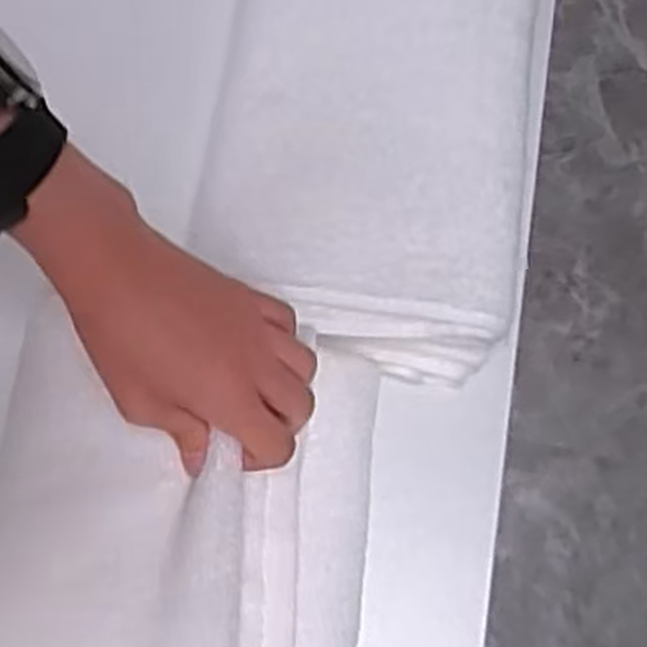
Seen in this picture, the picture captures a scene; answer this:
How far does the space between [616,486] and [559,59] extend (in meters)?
0.641

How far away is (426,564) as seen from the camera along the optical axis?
57.0 centimetres

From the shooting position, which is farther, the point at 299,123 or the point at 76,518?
the point at 299,123

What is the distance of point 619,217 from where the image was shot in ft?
4.662

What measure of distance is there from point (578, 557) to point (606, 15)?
812 mm

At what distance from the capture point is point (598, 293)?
139.2 cm

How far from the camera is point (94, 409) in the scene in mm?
481

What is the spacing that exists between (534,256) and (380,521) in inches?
35.35

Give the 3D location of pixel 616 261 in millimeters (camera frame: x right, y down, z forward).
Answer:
(414, -89, 1394)

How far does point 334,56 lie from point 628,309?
3.052 ft

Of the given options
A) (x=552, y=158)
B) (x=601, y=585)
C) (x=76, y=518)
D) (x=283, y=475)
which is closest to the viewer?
(x=76, y=518)

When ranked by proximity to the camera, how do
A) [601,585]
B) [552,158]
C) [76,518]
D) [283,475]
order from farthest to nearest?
1. [552,158]
2. [601,585]
3. [283,475]
4. [76,518]

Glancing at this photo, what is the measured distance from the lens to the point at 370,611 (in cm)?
56.3

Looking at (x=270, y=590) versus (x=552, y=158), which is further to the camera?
(x=552, y=158)

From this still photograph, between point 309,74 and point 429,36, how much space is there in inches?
2.93

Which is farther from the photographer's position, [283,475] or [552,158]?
[552,158]

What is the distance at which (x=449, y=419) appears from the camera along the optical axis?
1.928ft

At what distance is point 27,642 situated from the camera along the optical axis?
17.71 inches

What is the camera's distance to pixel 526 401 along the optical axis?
1.360 meters

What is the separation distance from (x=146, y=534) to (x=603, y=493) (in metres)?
0.977

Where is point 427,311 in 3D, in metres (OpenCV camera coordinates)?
(0.056, -0.007, 0.528)

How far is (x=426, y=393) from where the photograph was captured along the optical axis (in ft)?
1.940

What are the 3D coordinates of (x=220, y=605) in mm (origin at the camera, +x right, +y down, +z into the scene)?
(-48, 129, 455)
